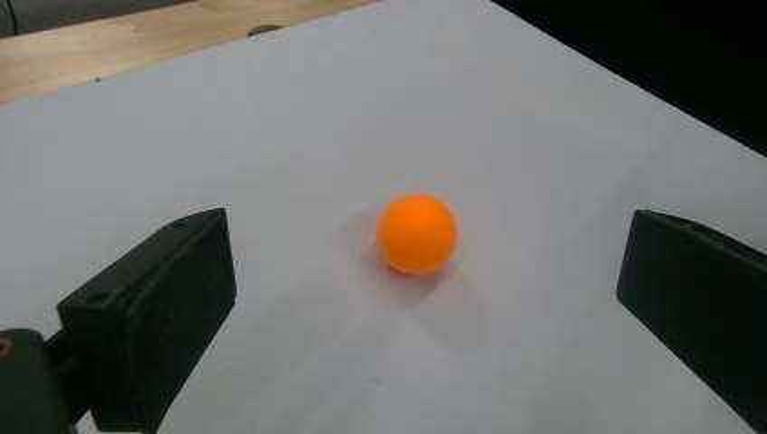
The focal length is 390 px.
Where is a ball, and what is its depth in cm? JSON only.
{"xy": [416, 234], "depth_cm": 18.4}
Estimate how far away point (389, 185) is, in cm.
24.3
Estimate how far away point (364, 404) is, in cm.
16.4
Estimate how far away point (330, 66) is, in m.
0.307
